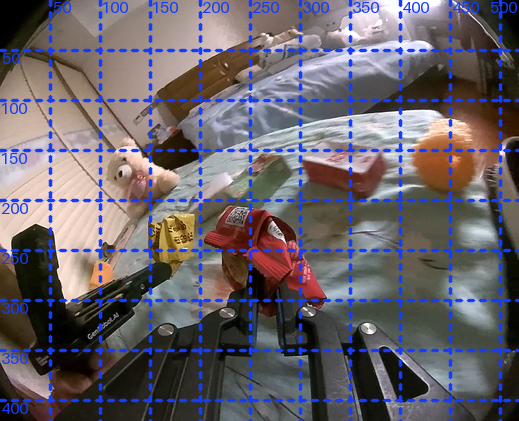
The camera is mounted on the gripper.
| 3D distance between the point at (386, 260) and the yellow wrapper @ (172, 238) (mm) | 198 |
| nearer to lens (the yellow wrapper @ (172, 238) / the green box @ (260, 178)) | yellow wrapper |
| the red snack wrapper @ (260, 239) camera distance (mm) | 111 |
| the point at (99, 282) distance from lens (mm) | 317 |
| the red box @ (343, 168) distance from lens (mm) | 177 |
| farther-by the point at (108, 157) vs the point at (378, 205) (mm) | 981 |
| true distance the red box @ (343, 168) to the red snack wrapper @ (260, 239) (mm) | 119 |
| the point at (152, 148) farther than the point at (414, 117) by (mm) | 1907 |
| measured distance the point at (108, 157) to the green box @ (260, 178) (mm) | 1565 |
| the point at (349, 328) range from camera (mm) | 69 |
